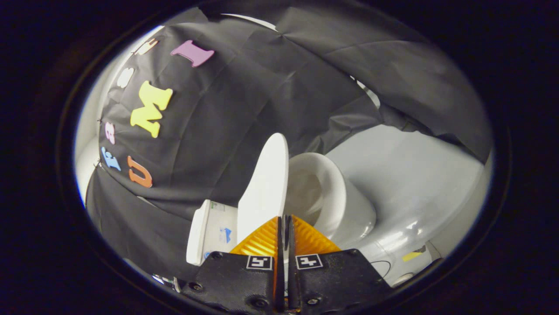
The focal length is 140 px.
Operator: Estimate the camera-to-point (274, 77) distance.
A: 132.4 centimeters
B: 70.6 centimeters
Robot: B: 70.6 centimeters
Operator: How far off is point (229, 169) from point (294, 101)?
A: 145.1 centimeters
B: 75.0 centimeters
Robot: B: 75.0 centimeters
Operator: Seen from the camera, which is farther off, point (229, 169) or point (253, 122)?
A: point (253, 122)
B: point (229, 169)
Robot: B: point (229, 169)
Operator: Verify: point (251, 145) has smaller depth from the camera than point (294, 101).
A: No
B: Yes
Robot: A: No
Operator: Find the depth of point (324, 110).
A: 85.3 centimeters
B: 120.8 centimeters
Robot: A: 85.3 centimeters
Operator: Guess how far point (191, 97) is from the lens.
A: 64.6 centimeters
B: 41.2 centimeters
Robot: A: 64.6 centimeters
